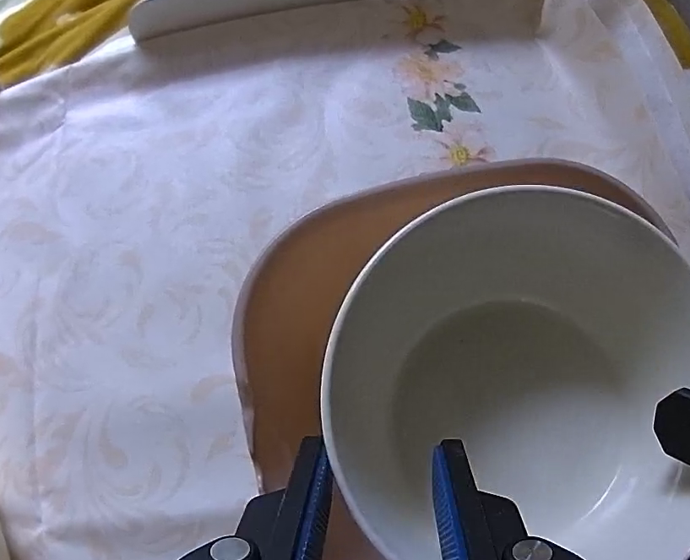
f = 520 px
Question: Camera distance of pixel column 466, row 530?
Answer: 7.5 centimetres

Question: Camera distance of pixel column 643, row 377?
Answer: 12.4 centimetres

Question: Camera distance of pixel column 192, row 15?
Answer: 23.8 centimetres

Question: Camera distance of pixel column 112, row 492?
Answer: 16.4 centimetres

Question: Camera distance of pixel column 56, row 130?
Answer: 23.2 centimetres

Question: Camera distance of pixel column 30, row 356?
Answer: 18.6 centimetres

